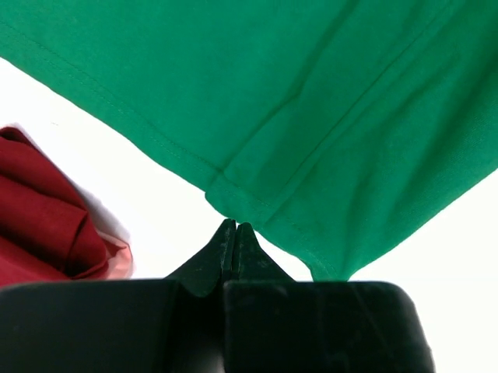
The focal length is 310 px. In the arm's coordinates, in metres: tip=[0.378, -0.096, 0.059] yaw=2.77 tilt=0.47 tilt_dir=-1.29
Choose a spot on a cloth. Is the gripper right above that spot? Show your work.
Cloth: at (329, 123)
Where the gripper would land: (259, 189)
Gap right in the image ~ 0.035 m
Gap up in the image ~ 0.042 m
Image right, in the arm's axes = (cos(yaw), sin(yaw)) = (cos(2.77), sin(2.77)) = (-0.932, 0.363)
Image up, in the arm's axes = (-sin(yaw), cos(yaw)) = (-0.363, -0.932)
Move = gap right * image right + gap up * image up = 0.035 * (-0.932, 0.363) + 0.042 * (-0.363, -0.932) = (-0.048, -0.026) m
Target = tip + move = (0.378, -0.096) + (-0.048, -0.026) = (0.330, -0.122) m
Length of the move = sqrt((-0.048)**2 + (-0.026)**2) = 0.055 m
Lined up (within 0.02 m)? 0.055 >= 0.02, so no
